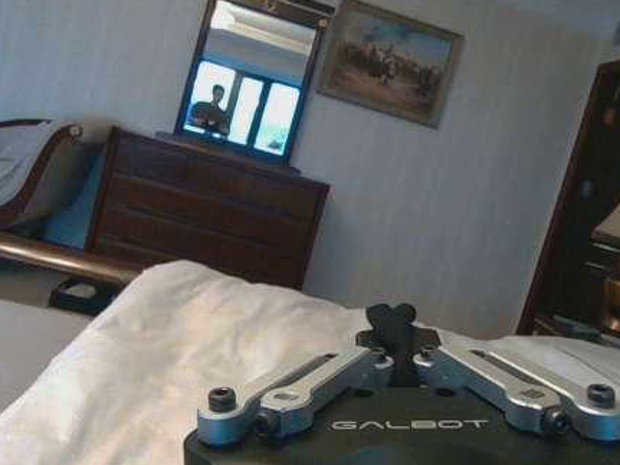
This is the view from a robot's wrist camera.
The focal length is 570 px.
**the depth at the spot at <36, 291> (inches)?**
112.9 in.

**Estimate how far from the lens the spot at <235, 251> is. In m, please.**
3.111 m.

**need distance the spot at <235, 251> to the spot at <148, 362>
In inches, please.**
85.6 in.

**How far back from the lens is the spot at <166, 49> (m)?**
3.393 m.

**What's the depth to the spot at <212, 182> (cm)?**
304.6 cm.

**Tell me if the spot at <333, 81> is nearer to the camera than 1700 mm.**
No.

